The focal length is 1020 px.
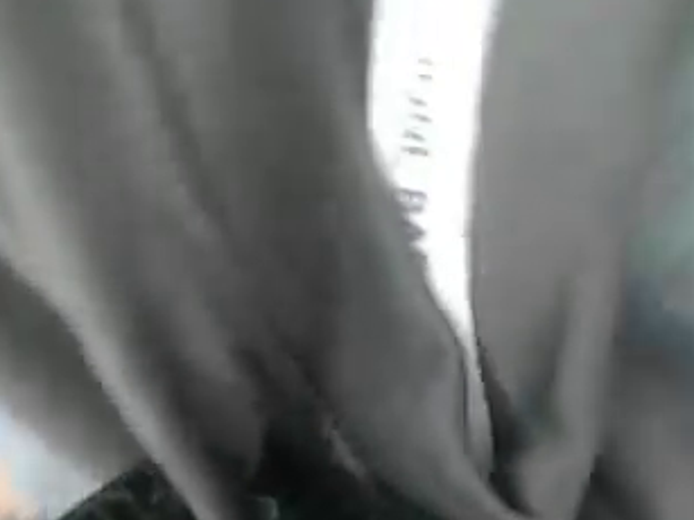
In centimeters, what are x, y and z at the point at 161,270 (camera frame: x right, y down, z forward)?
(-2.3, 0.1, 12.8)

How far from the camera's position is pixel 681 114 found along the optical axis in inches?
4.29

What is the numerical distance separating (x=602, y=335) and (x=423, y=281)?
0.072ft

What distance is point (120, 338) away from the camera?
12.8 centimetres

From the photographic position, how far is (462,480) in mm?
131

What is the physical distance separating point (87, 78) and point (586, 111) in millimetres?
55

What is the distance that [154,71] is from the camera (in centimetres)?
11.7

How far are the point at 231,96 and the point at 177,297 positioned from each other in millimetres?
28

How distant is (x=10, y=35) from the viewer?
0.12 meters

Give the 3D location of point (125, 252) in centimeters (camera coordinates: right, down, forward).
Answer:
(-2.8, -0.1, 12.7)

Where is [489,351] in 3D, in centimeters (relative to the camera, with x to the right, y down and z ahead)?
(1.8, 1.1, 12.9)

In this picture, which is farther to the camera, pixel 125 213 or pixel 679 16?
pixel 125 213

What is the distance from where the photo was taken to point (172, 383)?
0.430ft

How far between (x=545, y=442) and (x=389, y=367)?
0.02m

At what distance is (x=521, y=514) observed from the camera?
13.6 cm

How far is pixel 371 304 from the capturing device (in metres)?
0.13

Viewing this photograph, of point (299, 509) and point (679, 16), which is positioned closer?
point (679, 16)

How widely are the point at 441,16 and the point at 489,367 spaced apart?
46 millimetres

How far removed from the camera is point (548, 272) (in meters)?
0.12

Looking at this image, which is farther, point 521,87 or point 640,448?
point 640,448
